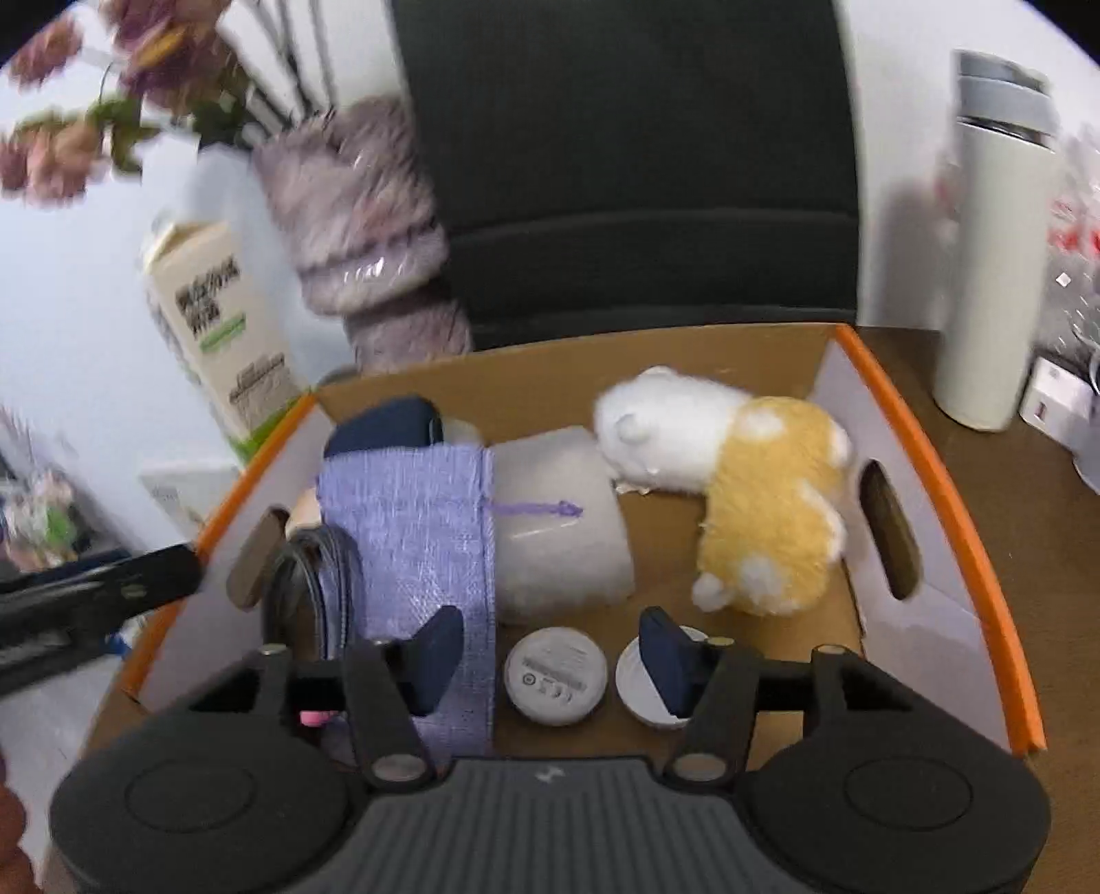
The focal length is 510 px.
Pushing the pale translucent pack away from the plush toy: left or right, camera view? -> left
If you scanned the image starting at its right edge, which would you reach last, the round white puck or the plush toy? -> the round white puck
